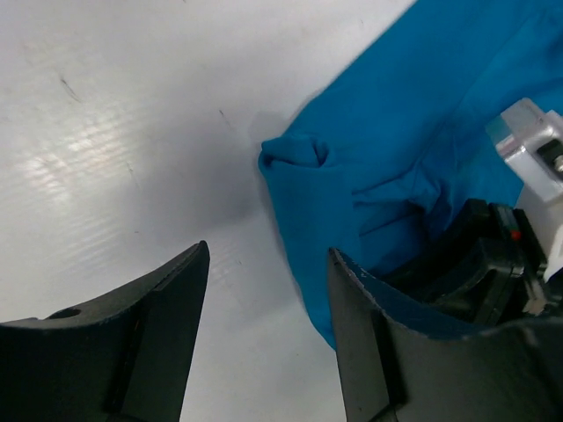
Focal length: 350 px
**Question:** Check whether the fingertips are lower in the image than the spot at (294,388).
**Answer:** No

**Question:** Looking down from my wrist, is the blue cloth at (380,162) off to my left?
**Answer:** No

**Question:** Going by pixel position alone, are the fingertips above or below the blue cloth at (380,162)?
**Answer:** Below

